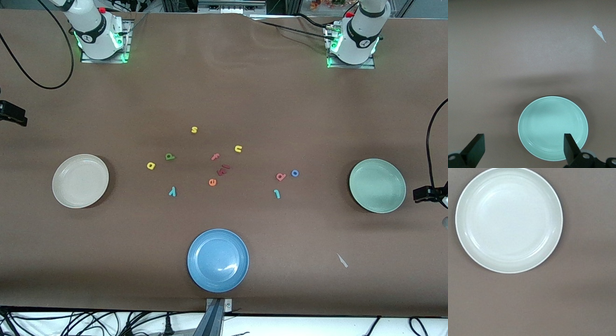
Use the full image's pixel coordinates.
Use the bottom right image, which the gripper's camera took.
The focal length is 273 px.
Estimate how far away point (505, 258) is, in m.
0.536
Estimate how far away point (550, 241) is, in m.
0.521
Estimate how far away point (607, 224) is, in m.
0.529
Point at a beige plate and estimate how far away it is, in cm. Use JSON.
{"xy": [509, 218], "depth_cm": 51.8}
